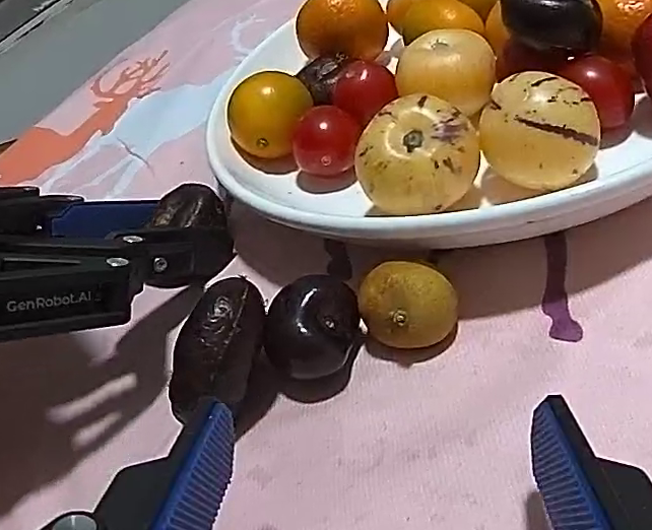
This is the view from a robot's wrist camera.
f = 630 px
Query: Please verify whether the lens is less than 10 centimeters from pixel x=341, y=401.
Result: No.
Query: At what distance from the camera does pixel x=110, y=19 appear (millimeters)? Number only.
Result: 1368
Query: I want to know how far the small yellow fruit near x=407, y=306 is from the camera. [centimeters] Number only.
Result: 17.3
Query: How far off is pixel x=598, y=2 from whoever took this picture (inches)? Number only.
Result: 8.6
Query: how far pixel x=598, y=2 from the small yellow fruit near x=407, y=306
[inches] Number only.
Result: 5.9
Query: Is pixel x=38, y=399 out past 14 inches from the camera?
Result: No.
